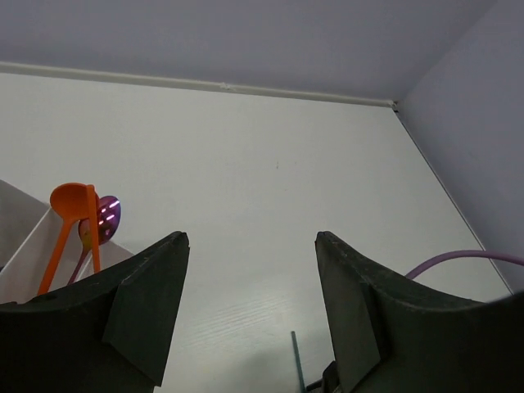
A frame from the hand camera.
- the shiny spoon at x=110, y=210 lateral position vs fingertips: Left by 5.8in.
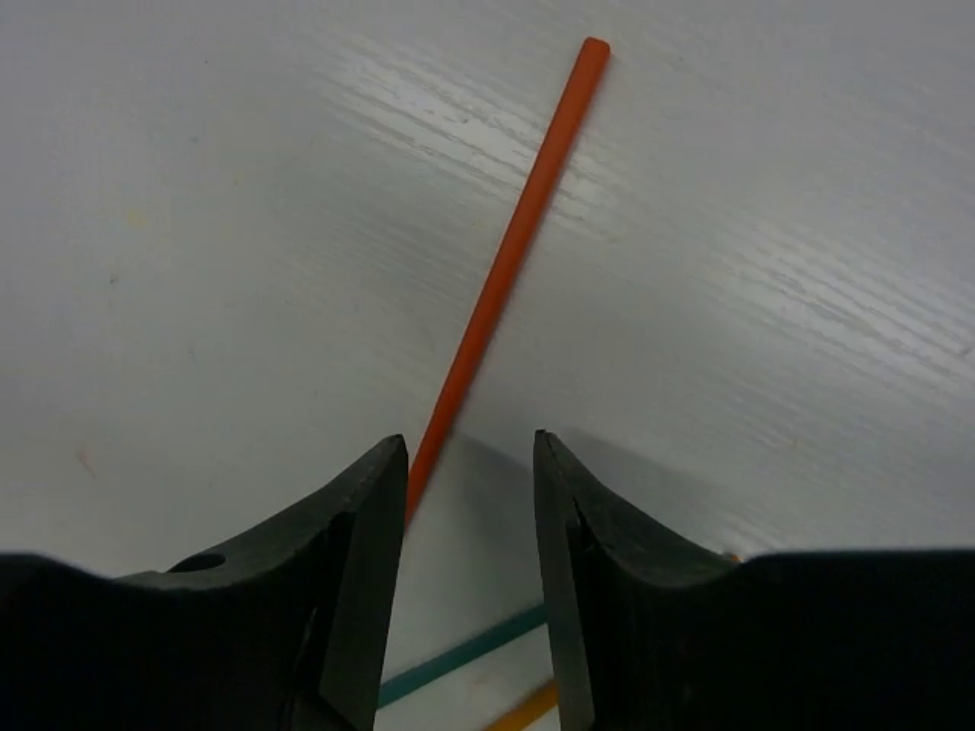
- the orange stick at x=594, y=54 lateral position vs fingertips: Right by 1.2in.
